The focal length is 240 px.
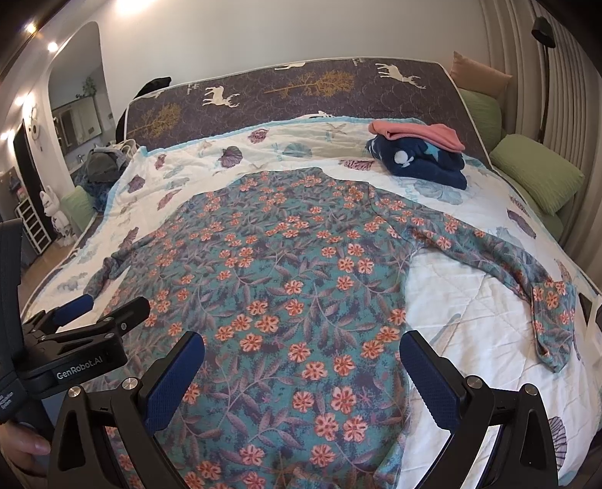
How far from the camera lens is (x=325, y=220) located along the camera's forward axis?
1.123 ft

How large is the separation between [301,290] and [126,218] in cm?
85.0

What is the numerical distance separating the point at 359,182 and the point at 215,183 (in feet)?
1.22

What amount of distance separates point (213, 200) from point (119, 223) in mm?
611

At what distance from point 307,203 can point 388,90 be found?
97.6cm

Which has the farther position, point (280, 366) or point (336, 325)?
point (336, 325)

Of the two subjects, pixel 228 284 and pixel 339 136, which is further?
pixel 339 136

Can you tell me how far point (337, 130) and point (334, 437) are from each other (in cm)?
94.2

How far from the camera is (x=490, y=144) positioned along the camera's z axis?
2.873 ft

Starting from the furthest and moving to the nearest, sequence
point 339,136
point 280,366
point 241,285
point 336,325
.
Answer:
point 339,136 > point 241,285 > point 336,325 > point 280,366

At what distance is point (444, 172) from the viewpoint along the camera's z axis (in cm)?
43.7

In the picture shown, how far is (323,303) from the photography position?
224mm

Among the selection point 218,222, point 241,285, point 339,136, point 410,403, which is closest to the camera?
point 410,403

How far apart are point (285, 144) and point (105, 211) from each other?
913 mm

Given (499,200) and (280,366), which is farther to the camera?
(499,200)

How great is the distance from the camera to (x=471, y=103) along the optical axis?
856 mm

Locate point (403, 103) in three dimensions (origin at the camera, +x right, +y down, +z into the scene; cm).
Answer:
(47.5, -68.2, 90.7)

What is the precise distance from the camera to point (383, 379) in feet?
0.51

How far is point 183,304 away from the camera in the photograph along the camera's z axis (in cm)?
24.3

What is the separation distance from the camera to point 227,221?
1.271 ft

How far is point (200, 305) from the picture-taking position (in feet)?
0.79

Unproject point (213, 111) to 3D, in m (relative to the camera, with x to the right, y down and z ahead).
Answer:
(-0.460, -0.718, 1.059)

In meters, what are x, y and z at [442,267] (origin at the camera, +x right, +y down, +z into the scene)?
(0.169, 0.024, 0.247)
